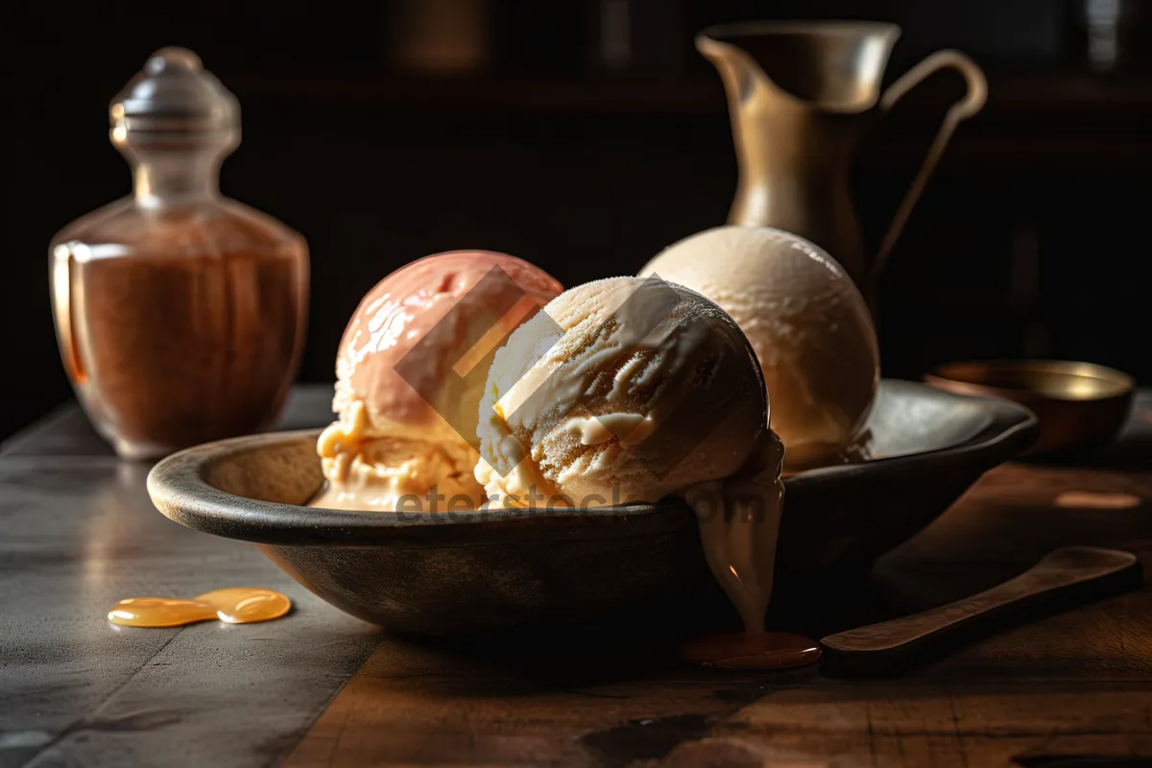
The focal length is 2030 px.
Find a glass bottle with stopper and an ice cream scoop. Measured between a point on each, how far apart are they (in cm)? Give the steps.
Glass bottle with stopper: at (178, 280), depth ≈ 58.6 cm
Ice cream scoop: at (641, 422), depth ≈ 40.4 cm
Gap in the image plane ≈ 13.3 cm
Depth gap = 58.6 − 40.4 = 18.2 cm
Distance = √(gap in the image plane² + depth gap²) = √(13.3² + 18.2²) = 22.5 cm
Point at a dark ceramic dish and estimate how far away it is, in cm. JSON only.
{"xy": [576, 540], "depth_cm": 38.1}
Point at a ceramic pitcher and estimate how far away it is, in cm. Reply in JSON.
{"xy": [820, 123], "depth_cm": 57.8}
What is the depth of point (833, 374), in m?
0.464
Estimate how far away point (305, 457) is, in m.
0.464
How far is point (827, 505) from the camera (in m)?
0.413
